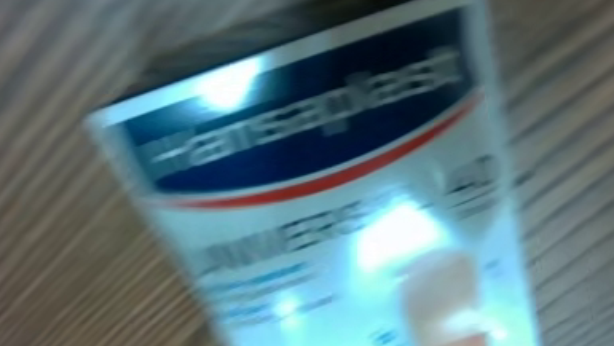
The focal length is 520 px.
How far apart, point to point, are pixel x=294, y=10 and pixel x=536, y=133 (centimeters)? 7.7 cm
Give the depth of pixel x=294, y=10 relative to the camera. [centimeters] 13.3 cm
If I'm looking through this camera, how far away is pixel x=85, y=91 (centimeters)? 14.2 cm
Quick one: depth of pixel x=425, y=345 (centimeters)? 13.4 cm
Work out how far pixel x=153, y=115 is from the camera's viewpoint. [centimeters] 10.6 cm
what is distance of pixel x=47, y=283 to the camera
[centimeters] 17.1 cm
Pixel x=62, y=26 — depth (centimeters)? 13.5 cm
